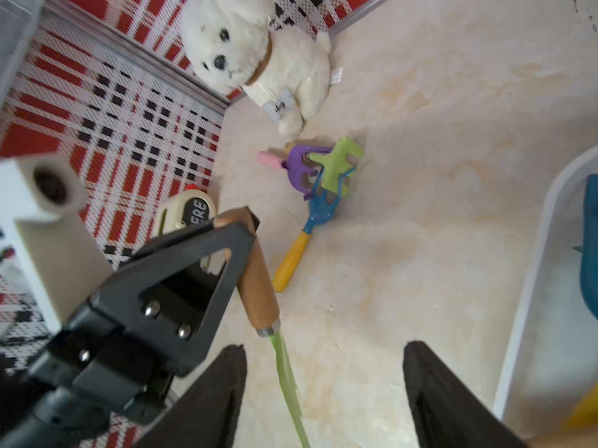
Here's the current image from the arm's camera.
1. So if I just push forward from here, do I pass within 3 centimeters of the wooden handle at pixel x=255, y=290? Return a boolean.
False
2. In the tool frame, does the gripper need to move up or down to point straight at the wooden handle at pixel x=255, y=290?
down
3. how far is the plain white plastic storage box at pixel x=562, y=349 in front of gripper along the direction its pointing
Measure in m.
0.066
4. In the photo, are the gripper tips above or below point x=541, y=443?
Above
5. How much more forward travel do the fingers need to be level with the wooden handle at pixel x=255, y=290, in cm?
6.3
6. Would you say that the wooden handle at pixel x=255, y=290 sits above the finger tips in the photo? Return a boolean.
True
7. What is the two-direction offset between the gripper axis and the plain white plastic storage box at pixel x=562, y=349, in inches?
right 7.0 and down 3.0
